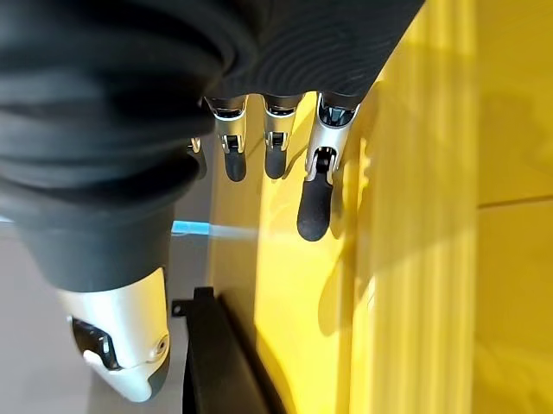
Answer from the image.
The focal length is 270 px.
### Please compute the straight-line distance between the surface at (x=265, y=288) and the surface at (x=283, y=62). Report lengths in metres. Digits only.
0.143

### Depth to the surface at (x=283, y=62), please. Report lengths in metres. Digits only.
0.073

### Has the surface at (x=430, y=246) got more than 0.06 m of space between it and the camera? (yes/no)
yes

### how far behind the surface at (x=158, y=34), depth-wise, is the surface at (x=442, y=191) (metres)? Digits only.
0.084

